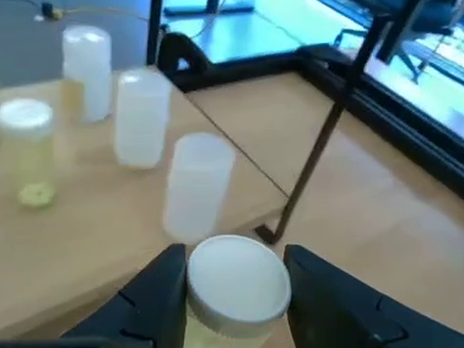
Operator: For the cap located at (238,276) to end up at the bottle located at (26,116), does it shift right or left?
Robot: left
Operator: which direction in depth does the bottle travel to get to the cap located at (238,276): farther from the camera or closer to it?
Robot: closer
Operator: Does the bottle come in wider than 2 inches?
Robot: nope
